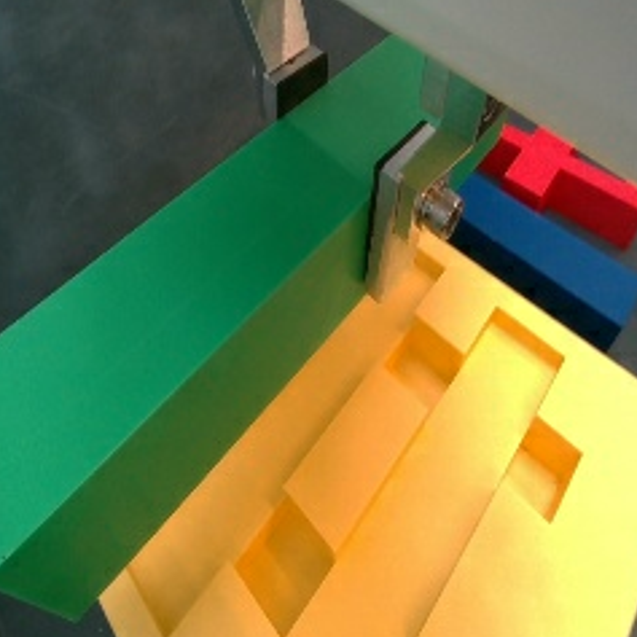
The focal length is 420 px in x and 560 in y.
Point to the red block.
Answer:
[555, 176]

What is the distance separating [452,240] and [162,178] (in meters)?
0.222

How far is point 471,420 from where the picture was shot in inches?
8.53

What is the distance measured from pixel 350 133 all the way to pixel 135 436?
87 millimetres

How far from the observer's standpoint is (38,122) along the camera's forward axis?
0.279m

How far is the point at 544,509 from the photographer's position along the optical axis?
0.679ft

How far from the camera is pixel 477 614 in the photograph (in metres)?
0.168

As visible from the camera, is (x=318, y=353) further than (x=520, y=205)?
No

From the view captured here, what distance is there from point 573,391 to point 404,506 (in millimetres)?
97

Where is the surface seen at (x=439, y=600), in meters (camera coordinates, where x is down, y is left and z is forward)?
(0.086, -0.049, 0.171)

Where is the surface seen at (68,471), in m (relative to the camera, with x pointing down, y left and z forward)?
(0.022, 0.048, 0.080)

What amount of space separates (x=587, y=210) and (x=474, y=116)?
0.288 m

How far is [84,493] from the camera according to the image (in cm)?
8.1

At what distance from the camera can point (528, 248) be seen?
0.279 meters

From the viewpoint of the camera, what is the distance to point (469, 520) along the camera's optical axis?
0.195 metres

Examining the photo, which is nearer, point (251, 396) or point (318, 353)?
point (251, 396)

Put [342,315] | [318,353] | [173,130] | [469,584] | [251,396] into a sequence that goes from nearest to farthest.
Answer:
[251,396] → [342,315] → [469,584] → [318,353] → [173,130]

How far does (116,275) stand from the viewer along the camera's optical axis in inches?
3.96
